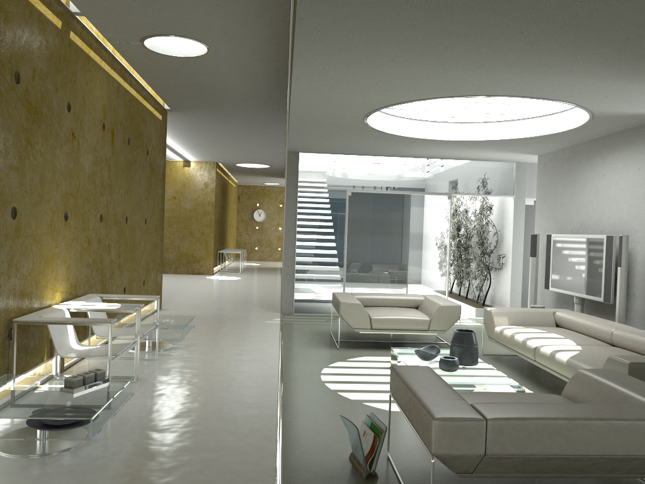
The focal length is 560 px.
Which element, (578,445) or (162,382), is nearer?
(578,445)

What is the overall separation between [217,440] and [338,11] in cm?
280

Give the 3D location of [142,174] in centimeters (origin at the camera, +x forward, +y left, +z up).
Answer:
(786, 253, 94)

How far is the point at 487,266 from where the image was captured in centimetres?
1017

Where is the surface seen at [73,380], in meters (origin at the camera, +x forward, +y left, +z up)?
(3.60, 1.60, -0.89)

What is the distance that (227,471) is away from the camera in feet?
10.5

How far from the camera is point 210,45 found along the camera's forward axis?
5863mm

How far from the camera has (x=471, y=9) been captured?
3.22m

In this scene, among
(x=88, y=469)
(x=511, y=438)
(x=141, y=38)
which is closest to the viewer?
(x=511, y=438)

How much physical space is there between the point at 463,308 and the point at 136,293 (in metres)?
5.81

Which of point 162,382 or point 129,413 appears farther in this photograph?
point 162,382

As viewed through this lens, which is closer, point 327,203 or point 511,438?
point 511,438

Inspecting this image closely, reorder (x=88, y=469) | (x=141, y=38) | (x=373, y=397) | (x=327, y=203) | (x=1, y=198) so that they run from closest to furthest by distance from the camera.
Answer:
(x=88, y=469), (x=1, y=198), (x=373, y=397), (x=141, y=38), (x=327, y=203)

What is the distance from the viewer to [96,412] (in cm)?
324

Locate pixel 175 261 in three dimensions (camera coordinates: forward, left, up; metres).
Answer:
(16.22, 4.27, -0.56)

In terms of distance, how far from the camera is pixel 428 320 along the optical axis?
6.69 m

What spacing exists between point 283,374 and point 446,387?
267cm

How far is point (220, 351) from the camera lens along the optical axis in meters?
6.29

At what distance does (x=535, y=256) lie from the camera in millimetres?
8160

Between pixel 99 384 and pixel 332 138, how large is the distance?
4972 mm

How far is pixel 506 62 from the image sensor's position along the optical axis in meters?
4.16

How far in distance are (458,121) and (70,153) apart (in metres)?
4.86

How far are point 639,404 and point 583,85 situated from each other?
2.91 m
